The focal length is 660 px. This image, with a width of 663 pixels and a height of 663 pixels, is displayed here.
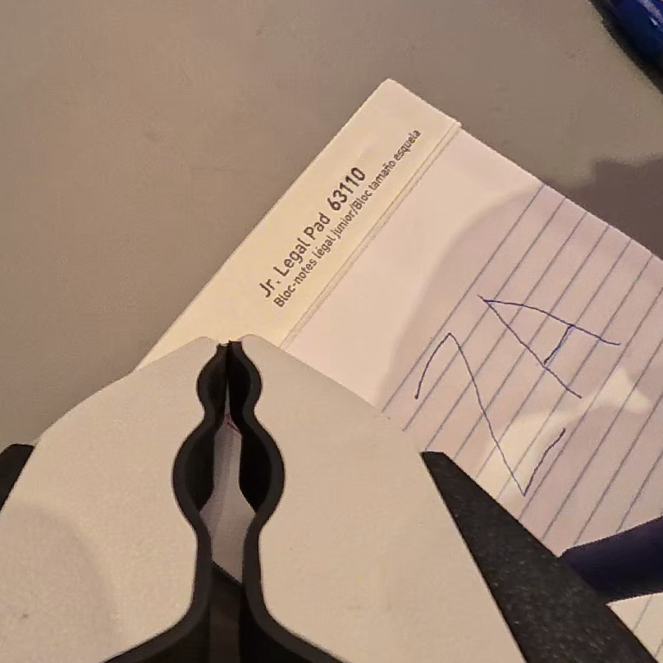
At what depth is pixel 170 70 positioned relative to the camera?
17.5cm

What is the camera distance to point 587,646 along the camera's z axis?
72 mm

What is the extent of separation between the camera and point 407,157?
0.603 ft

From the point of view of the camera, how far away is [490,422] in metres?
0.163

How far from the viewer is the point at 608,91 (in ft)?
0.687

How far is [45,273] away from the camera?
14.7cm
